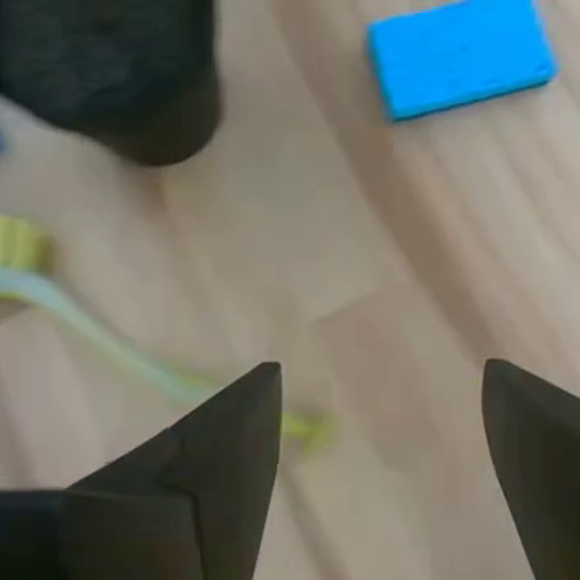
Please estimate the fingertips' distance from the plant pot at (103, 63). Answer: 9.0 inches
Please estimate the fingertips' distance from the blue sponge at (461, 53). Answer: 10.8 inches
